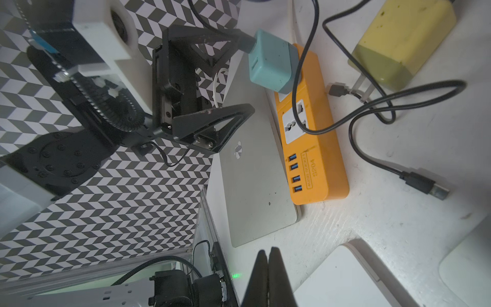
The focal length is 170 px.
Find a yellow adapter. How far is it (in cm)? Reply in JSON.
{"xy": [410, 27], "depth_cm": 11.3}
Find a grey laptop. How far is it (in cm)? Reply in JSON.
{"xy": [261, 209], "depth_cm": 25.6}
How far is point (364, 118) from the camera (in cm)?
15.0
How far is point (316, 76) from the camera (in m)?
0.182
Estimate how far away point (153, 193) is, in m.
0.583
